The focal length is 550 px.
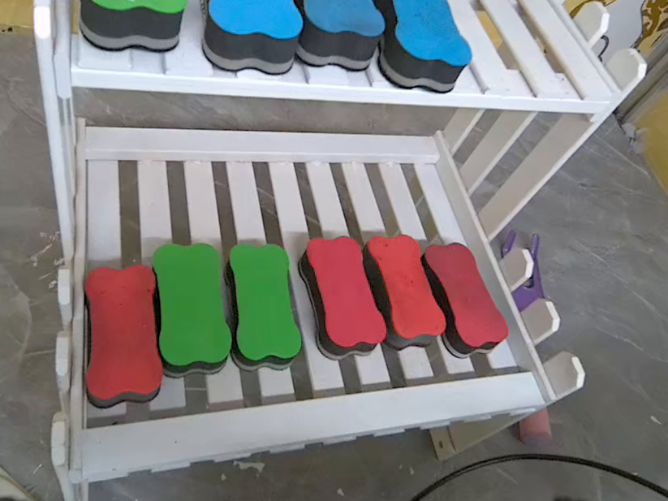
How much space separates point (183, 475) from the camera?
1.302 ft

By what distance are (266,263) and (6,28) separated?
1.542 feet

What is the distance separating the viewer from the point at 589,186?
73.5cm

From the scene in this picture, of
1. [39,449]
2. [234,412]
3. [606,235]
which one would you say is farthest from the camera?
[606,235]

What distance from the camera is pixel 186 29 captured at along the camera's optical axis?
22.3 centimetres

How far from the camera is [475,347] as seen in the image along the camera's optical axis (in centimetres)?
35.4

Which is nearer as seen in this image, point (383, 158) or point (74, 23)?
point (74, 23)

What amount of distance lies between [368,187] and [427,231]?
0.055m

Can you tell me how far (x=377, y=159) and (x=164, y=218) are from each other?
176mm

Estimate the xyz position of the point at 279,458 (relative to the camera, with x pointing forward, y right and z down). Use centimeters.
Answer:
(42.8, -4.5, 15.0)

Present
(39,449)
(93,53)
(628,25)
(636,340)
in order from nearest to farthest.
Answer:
(93,53) < (39,449) < (636,340) < (628,25)

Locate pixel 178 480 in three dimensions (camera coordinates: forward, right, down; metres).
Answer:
(0.394, -0.115, 0.156)

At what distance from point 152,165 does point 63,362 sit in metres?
0.159

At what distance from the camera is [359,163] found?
16.94 inches

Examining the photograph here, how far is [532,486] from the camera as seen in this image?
49.1 cm

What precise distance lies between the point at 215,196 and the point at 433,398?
0.185 m

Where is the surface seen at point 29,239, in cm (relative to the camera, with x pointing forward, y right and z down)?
(44.4, -26.4, -0.9)

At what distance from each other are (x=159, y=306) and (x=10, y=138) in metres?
0.311

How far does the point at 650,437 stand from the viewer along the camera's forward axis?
0.561 meters

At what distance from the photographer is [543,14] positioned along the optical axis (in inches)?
12.98

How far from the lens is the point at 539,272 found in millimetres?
623

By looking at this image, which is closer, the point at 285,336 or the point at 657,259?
the point at 285,336

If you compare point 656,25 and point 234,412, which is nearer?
point 234,412
